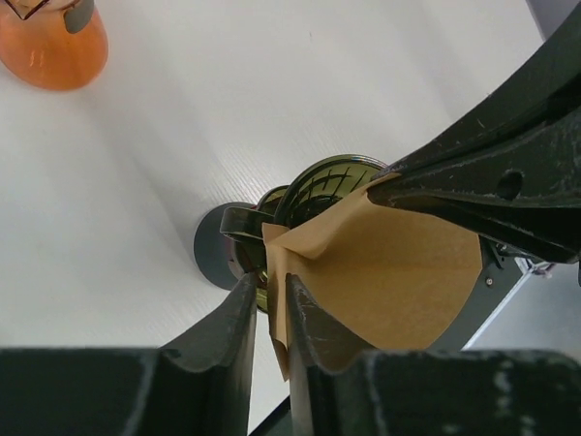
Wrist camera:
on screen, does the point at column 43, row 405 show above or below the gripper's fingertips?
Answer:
below
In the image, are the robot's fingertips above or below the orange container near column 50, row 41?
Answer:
below
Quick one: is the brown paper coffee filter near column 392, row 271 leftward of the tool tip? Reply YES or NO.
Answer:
NO
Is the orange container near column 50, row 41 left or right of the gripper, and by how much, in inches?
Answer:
left: 6.3 inches
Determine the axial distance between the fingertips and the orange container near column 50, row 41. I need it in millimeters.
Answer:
200 millimeters
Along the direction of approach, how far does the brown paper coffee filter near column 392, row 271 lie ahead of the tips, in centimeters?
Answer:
2.3 centimeters
